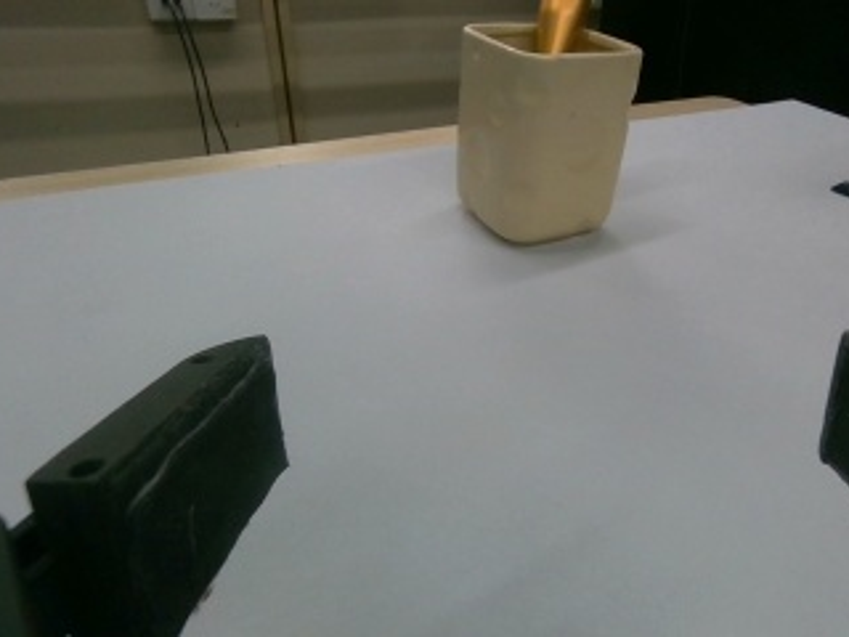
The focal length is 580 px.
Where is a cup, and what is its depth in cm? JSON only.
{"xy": [542, 126], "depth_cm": 29.6}
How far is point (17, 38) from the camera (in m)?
1.067
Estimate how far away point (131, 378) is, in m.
0.235
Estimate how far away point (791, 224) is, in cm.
39.9
